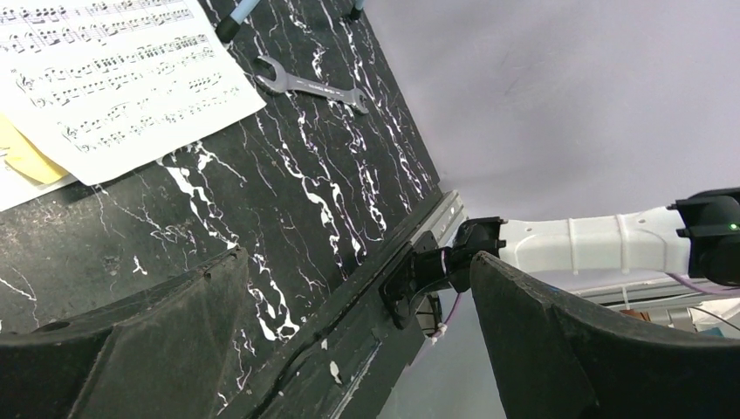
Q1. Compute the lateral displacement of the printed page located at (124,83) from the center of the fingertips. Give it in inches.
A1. The left-right offset of the printed page located at (124,83) with respect to the end effector is 8 in to the left.

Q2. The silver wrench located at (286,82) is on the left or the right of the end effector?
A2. Relative to my fingers, the silver wrench located at (286,82) is on my left.

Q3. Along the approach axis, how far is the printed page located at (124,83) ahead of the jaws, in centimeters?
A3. Moving straight along its axis, the tool tip reaches the level of the printed page located at (124,83) after 20 cm.

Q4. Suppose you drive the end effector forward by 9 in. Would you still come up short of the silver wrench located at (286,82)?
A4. yes

